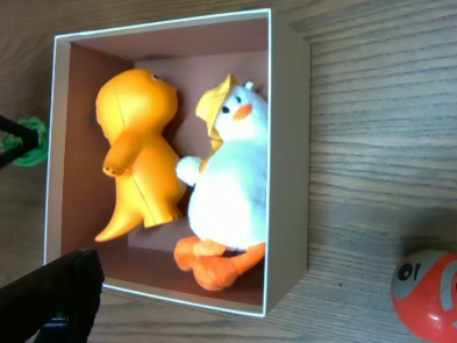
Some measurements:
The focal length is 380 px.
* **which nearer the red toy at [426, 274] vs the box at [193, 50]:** The red toy.
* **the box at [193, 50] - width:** 208 millimeters.
